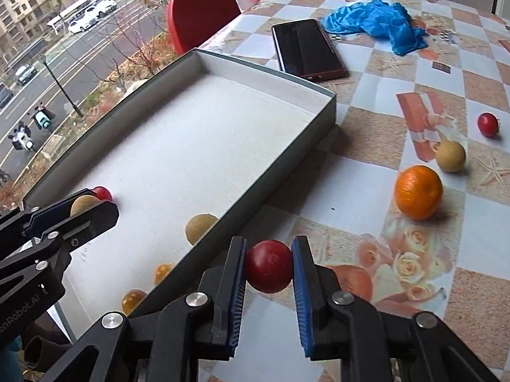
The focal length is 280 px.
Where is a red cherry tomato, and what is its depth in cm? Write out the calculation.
Position in the image: (269, 266)
Edge pixels: (268, 239), (268, 294)
Size in pixels = 294 - 239 = 55 px
Real size ~ 2.2 cm
Depth = focal length * real size / size in pixels = 280 * 2.2 / 55 = 11.2 cm
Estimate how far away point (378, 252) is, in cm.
18.0
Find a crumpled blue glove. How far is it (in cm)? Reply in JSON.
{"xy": [379, 22], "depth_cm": 33.2}
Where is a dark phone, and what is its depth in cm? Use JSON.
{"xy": [309, 48], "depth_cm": 33.6}
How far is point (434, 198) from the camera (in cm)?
16.6
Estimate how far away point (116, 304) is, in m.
0.182
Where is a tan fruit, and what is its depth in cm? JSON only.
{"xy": [451, 156], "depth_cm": 19.1}
